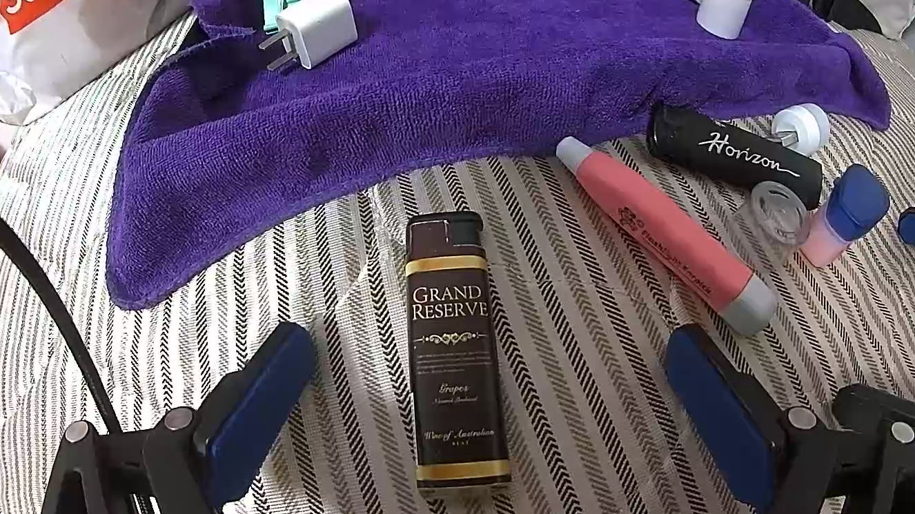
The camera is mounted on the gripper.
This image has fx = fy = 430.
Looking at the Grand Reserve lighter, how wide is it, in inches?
0.9 inches

